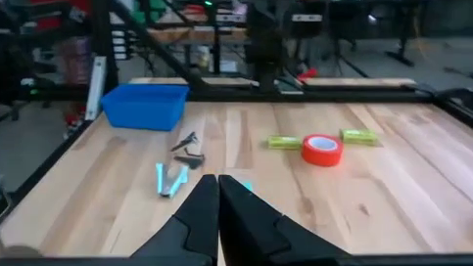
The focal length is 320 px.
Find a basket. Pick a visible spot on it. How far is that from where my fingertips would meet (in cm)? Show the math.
Where the fingertips would meet: pixel (225, 193), depth ≈ 10.9 cm
Basket: pixel (141, 106), depth ≈ 59.6 cm
Forward = object depth − fingertip depth = 59.6 − 10.9 = 48.7 cm
Right of the fingertips ≈ -10.9 cm
Down from the fingertips ≈ -8.2 cm
Straight-line distance = √(forward² + right² + down²) = √(48.7² + (-10.9)² + (-8.2)²) = 50.6 cm
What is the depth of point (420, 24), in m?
3.606
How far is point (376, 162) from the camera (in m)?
0.485
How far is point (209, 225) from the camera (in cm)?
7.0
